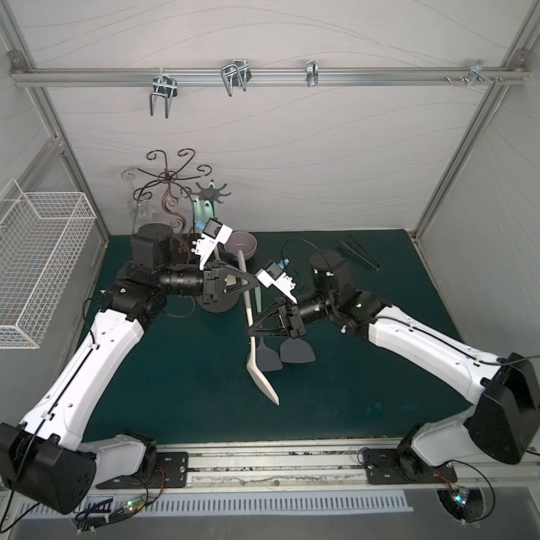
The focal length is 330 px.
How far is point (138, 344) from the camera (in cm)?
51.5
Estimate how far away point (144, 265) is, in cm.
53.5
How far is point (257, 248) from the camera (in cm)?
113.4
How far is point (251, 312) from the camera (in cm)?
63.6
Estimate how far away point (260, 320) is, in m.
0.63
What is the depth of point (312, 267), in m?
0.60
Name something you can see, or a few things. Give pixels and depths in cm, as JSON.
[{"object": "clear wine glass", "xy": [141, 209], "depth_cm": 100.2}, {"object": "grey utensil rack stand", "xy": [210, 192], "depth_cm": 76.6}, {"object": "black tongs", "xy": [368, 260], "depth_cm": 115.9}, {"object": "bronze swirl mug tree", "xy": [177, 203], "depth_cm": 101.7}]
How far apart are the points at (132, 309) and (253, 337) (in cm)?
24.8
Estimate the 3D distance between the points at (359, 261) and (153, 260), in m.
0.86
